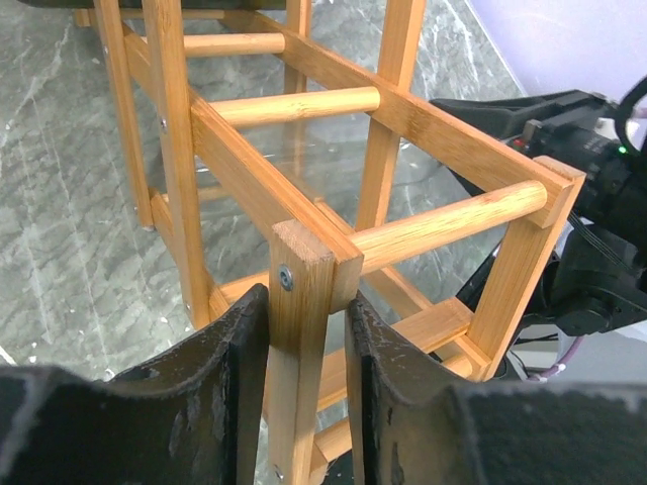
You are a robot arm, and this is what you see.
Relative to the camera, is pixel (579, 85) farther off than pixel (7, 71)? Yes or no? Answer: Yes
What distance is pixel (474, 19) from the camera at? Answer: Approximately 55 centimeters
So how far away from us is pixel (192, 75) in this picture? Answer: Approximately 36 centimeters
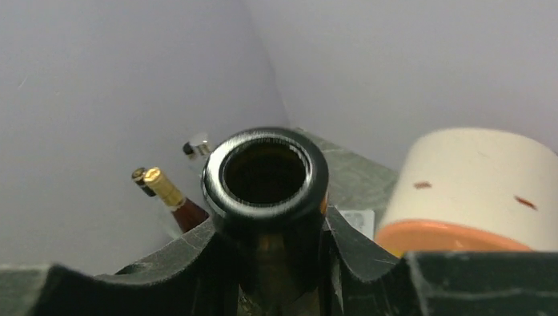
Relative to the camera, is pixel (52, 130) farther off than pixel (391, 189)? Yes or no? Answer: No
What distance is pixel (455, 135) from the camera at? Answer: Approximately 47 centimeters
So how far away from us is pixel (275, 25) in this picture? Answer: Approximately 77 centimeters
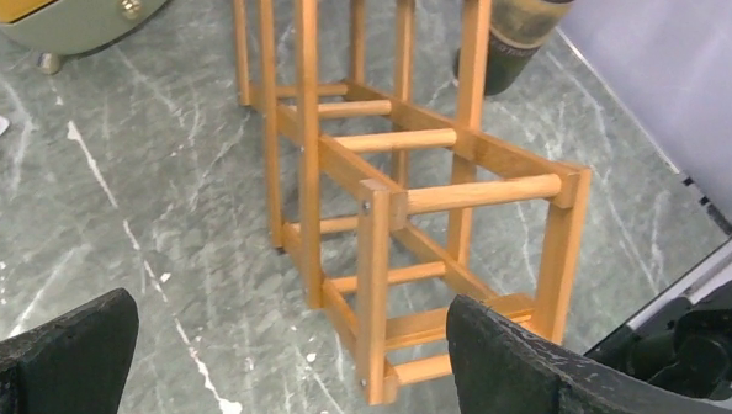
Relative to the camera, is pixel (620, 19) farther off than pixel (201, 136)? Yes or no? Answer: Yes
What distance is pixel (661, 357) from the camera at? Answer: Approximately 48 centimeters
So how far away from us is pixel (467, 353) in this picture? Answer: Approximately 13 centimeters
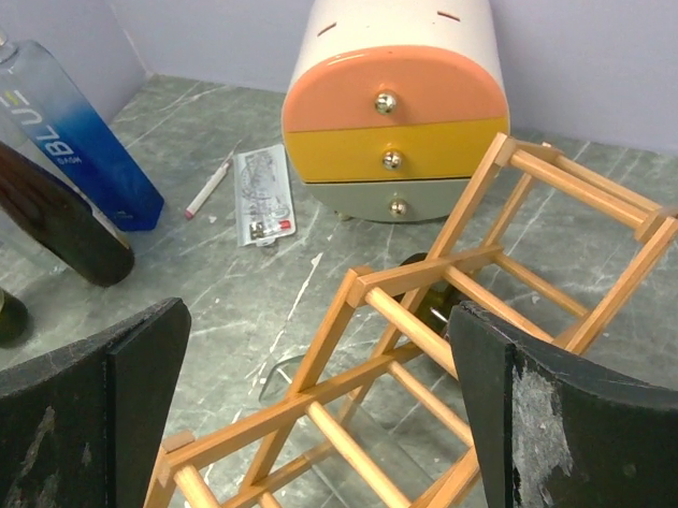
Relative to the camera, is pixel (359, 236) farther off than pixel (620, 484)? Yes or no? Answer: Yes
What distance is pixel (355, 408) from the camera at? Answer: Approximately 45 centimeters
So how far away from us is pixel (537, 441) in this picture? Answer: Approximately 9 centimeters
